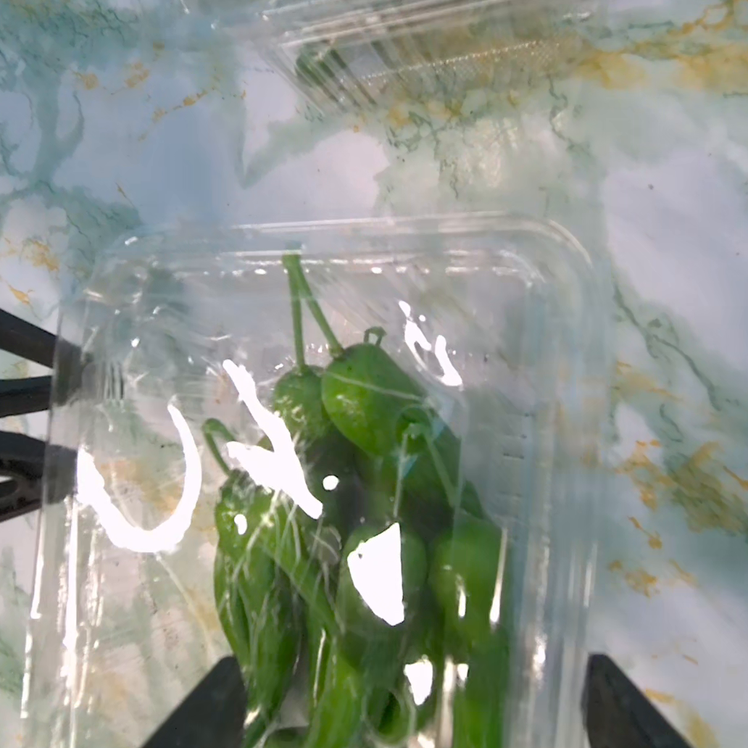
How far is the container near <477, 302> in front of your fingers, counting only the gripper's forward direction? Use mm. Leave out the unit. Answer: 91
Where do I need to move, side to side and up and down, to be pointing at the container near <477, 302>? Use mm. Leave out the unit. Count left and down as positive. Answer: [-24, -46]
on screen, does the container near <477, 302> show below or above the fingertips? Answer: above
